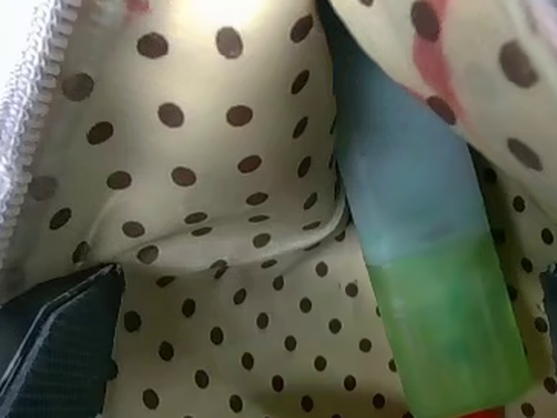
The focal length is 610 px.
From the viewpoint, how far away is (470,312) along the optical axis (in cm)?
12.4

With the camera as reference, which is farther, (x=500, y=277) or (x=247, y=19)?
(x=500, y=277)

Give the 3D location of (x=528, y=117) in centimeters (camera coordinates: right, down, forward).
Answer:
(2.5, -0.9, 6.2)

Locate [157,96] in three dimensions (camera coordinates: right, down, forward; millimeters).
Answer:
(-16, -15, 80)

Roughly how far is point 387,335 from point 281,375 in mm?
25

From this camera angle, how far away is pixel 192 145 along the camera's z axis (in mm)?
87

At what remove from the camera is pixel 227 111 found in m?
0.087

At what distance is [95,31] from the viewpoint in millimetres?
70

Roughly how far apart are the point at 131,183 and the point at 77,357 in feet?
0.082

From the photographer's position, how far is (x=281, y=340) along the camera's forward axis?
0.430 ft

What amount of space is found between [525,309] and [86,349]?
9.2cm

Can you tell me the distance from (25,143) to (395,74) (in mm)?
45

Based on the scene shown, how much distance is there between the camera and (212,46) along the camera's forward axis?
0.081 m

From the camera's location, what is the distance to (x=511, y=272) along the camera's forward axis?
5.11 inches

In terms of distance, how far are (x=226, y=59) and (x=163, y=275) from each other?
0.045 meters

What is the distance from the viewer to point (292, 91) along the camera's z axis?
0.091 meters

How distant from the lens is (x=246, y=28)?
8.2 cm

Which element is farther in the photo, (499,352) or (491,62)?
(499,352)

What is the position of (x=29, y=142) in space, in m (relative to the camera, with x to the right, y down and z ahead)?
(-0.029, -0.008, 0.071)

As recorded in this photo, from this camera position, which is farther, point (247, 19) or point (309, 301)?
point (309, 301)
